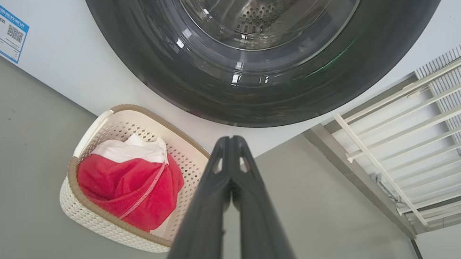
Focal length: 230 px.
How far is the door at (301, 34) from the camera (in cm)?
33.6
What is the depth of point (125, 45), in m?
0.360
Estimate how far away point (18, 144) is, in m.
0.389
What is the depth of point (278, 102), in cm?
40.2
